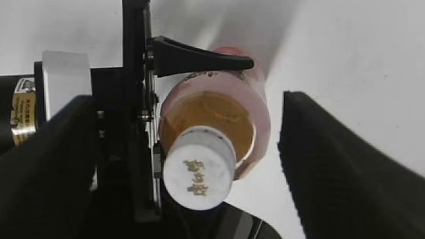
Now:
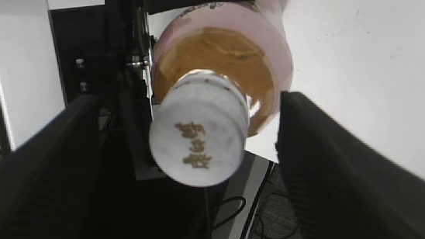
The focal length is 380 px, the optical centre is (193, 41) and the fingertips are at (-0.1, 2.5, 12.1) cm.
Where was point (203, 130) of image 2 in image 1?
[203, 166]
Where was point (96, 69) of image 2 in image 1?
[113, 120]
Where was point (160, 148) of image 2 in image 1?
[171, 179]
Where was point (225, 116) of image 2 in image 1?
[219, 156]
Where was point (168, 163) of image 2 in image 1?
[176, 190]
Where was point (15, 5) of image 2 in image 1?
[67, 67]
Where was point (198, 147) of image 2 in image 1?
[199, 178]
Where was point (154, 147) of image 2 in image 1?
[167, 178]
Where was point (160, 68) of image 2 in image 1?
[168, 121]
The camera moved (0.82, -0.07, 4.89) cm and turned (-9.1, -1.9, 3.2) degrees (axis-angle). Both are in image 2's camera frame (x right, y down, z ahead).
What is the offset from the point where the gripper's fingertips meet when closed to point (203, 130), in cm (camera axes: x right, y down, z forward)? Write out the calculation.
Match in image 1: (203, 166)
Lens distortion: small
With the camera's turn undone = (203, 166) rotated by (9.1, 1.9, -3.2) degrees = (220, 101)
Disparity in y = 101 − 130 = -29 px
Pixels from centre = 101 − 41 = 60 px
Depth = (focal length × move down − pixels from centre × move ahead) ÷ disparity = (380 × (-0.07) − 60 × 4.89) ÷ (-29) = (-26.6 − 293.4) ÷ (-29) = -320 ÷ (-29) = 11.0 cm
Right of the camera = (x − centre x) × depth ÷ focal length = (203 − 193) × 11.0 ÷ 380 = 0.3 cm
Down from the camera = (y − centre y) × depth ÷ focal length = (130 − 41) × 11.0 ÷ 380 = 2.6 cm
Offset = (right, down, depth) − fingertips = (0.3, 2.6, 11.0) − (-0.1, 2.5, 12.1) = (0.4, 0.1, -1.1) cm
Between the fingers? yes
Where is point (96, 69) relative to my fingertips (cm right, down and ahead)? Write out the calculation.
Match in image 1: (113, 120)
Lens distortion: small
With the camera's turn undone = (113, 120) rotated by (9.1, 1.9, -3.2) degrees = (130, 62)
Disparity in x = 130 − 96 = 34 px
Pixels from centre = 130 − 193 = -63 px
Depth = (focal length × move right − pixels from centre × move ahead) ÷ disparity = (380 × 0.82 − (-63) × 4.89) ÷ 34 = (311.6 − (-308.07)) ÷ 34 = 619.67 ÷ 34 = 18.2 cm
Right of the camera = (x − centre x) × depth ÷ focal length = (96 − 193) × 18.2 ÷ 380 = -4.6 cm
Down from the camera = (y − centre y) × depth ÷ focal length = (69 − 41) × 18.2 ÷ 380 = 1.3 cm
Offset = (right, down, depth) − fingertips = (-4.6, 1.3, 18.2) − (-0.1, 2.5, 12.1) = (-4.5, -1.2, 6.1) cm
Between the fingers? no
